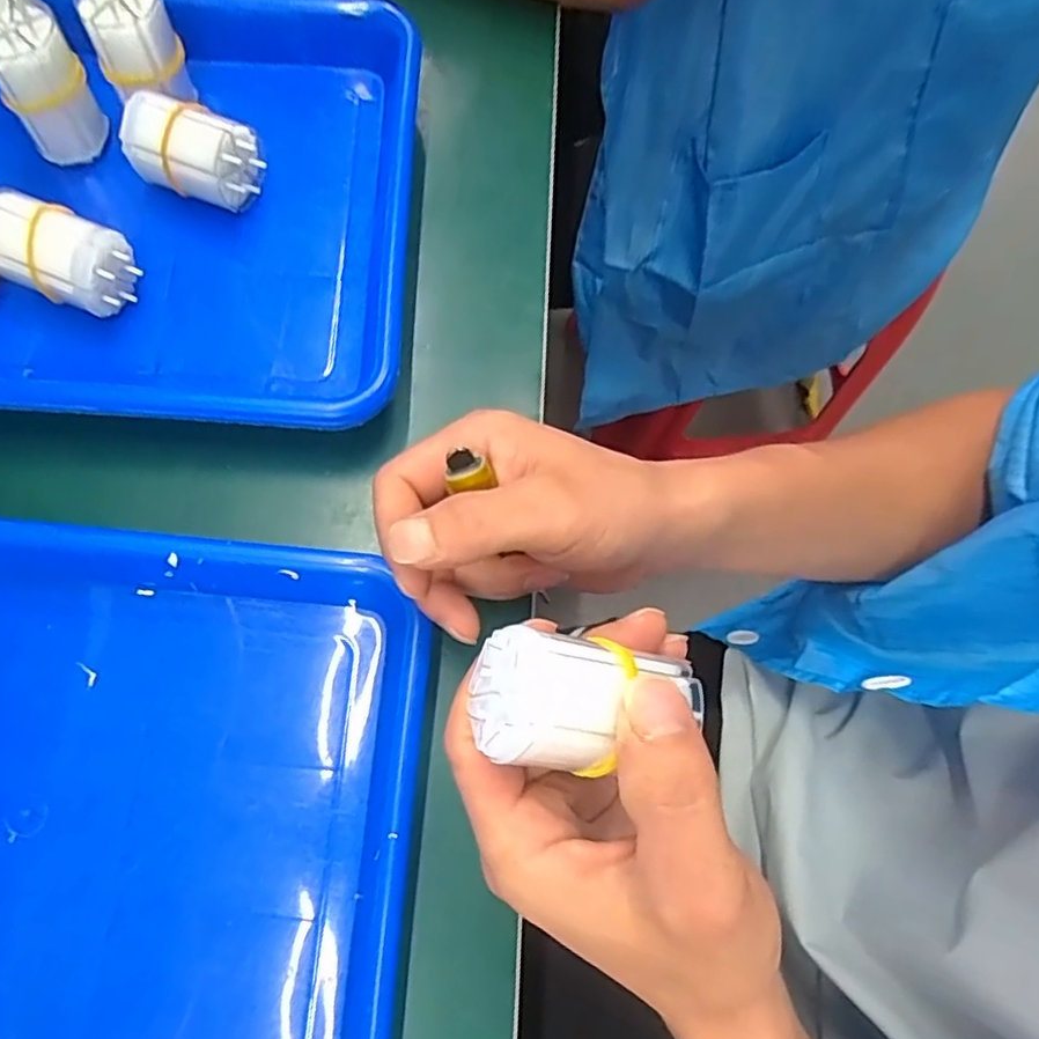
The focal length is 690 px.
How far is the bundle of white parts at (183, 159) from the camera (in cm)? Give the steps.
Opposite edges: (120, 126), (265, 174)
Real size ≈ 7.7 cm
Size in the image = √((265 − 120)² + (174 − 126)²) = 153 px
Depth = focal length × real size / size in the image = 690 × 7.7 / 153 = 34.7 cm
